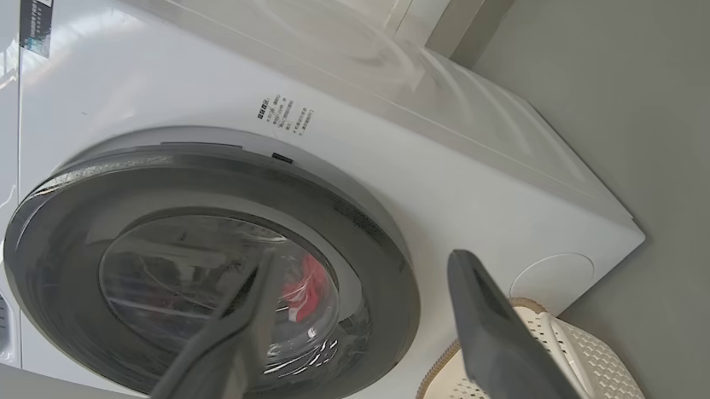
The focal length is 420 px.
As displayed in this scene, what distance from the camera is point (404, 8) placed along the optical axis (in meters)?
1.163

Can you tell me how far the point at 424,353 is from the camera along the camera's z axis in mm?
607

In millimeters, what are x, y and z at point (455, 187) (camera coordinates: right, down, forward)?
(103, -13, 441)

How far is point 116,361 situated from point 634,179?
2.466 feet

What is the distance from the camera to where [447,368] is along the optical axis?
0.597 metres

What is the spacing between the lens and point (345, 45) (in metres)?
0.531

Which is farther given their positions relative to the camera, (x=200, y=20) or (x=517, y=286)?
(x=517, y=286)

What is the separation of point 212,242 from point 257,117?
0.220 metres

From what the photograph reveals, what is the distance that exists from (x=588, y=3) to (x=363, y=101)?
642 millimetres

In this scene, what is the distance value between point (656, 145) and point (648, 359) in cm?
28.0

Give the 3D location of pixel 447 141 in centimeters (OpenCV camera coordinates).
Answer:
(9.3, -5.9, 43.2)

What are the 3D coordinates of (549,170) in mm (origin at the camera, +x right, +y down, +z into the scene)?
(235, -35, 517)

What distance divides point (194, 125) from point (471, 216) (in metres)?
0.300

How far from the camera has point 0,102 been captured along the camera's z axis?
1.231 ft

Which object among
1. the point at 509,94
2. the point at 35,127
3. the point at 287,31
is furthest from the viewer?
the point at 509,94

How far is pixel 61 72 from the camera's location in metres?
0.361

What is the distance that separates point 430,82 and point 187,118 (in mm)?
343

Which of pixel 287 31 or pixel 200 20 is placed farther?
pixel 287 31

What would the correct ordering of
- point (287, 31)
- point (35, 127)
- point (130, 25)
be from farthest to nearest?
point (287, 31), point (35, 127), point (130, 25)

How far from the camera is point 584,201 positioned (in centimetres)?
49.0

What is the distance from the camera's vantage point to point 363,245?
421 mm

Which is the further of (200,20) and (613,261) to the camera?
(613,261)

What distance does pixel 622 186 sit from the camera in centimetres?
58.5
